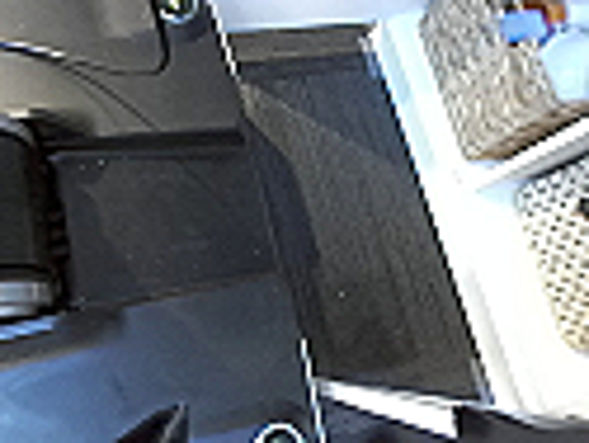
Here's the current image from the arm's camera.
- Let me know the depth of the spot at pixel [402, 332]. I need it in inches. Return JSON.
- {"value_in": 31.0}
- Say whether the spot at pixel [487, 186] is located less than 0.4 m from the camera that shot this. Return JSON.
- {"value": false}
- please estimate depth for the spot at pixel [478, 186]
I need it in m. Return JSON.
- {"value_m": 0.782}
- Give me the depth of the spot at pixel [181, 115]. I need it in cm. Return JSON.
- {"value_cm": 49.8}
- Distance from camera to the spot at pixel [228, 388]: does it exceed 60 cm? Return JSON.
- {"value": false}
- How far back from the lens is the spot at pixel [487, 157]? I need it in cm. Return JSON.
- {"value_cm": 79.6}
